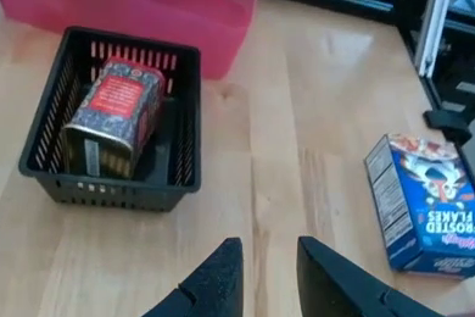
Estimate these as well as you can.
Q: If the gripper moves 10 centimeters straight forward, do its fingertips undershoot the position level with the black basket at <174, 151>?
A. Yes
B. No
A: A.
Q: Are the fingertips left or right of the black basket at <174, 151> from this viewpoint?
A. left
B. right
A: B.
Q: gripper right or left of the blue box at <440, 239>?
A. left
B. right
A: A.
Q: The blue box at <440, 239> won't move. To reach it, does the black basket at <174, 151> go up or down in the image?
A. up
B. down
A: B.
